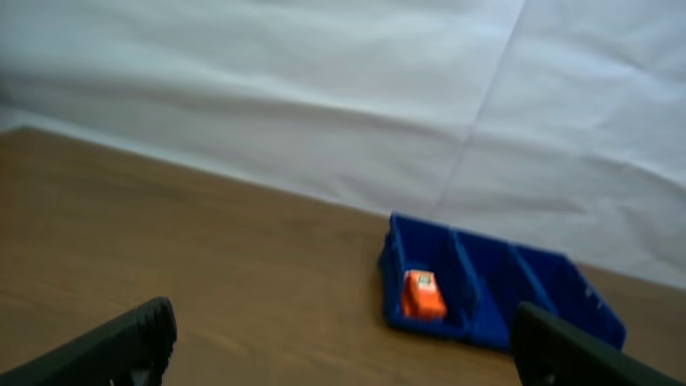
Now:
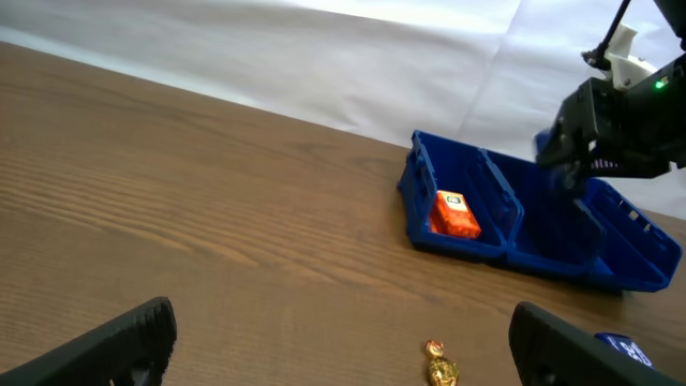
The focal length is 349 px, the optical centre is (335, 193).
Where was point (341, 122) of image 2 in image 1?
[329, 195]
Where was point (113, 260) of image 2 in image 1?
hidden
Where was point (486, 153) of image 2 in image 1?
[456, 234]
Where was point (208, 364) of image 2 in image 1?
out of view
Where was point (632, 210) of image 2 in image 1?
[587, 287]
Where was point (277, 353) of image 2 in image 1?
out of view
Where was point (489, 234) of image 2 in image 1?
[455, 314]
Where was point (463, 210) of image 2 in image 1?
[433, 290]
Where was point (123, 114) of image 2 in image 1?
[134, 197]
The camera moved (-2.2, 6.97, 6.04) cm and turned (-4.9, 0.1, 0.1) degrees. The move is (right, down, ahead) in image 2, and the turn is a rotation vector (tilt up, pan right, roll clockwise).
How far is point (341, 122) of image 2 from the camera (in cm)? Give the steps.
Match in image 1: (329, 195)
Lens distortion: small
Without the rotation = (329, 195) rotated by (4.9, -0.1, -0.1) degrees = (328, 165)
Parallax in y = 165 - 122 = 43 px
Pixels from centre = 165 - 193 = -28 px
Depth = (focal length * move down - pixels from centre * move ahead) / parallax = (349 * 6.97 - (-28) * 6.04) / 43 = (2432.53 - (-169.12)) / 43 = 2601.65 / 43 = 60.5 cm
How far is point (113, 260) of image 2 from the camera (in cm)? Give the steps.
Match in image 1: hidden, so can't triangulate
Estimated depth ≈ 28.5 cm
